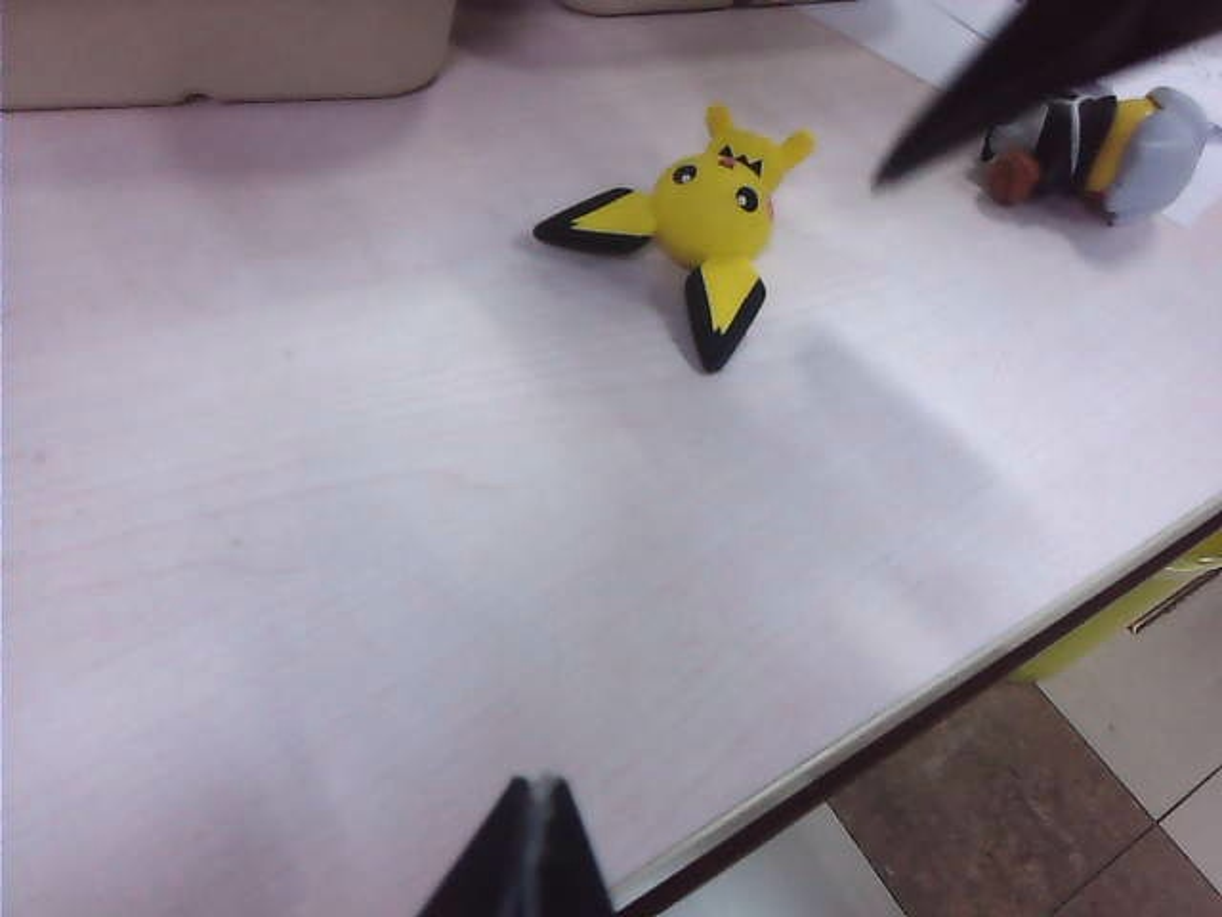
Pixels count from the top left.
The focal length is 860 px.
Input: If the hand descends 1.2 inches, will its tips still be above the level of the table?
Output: yes
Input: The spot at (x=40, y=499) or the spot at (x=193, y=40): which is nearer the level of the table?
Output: the spot at (x=40, y=499)
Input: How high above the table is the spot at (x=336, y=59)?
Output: 0.6 inches
